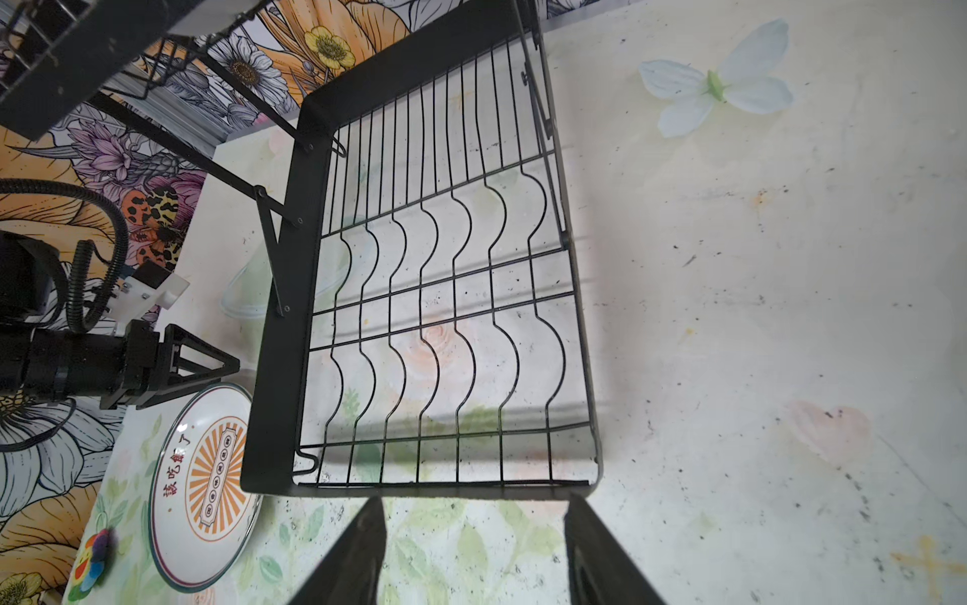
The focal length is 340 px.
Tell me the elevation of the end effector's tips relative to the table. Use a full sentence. The tool tip's height over the table is 17.7 centimeters.
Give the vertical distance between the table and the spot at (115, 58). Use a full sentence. Measured up from the table, the spot at (115, 58) is at 23.4 centimeters.
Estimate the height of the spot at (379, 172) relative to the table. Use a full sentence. Measured up from the table, the spot at (379, 172) is at 2.2 centimeters.
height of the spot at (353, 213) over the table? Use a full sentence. Relative to the table, the height of the spot at (353, 213) is 2.3 centimeters.
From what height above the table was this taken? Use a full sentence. The lens's height over the table is 27.2 centimeters.
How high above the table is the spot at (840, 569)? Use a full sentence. Relative to the table, the height of the spot at (840, 569) is 0.0 centimeters.
